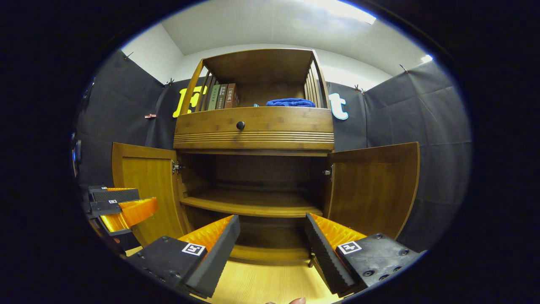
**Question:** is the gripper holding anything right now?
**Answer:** no, its jaws are open and empty.

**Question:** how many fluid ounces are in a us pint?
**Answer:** 16 fluid ounces

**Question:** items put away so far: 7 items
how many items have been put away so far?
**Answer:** 7 items

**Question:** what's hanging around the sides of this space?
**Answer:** black curtains or dark fabric

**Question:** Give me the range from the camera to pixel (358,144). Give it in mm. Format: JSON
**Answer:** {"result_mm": 923}

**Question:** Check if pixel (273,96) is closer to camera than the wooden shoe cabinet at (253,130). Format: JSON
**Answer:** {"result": false}

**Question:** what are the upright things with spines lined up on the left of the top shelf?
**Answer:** books

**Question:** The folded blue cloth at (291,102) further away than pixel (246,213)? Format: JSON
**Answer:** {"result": true}

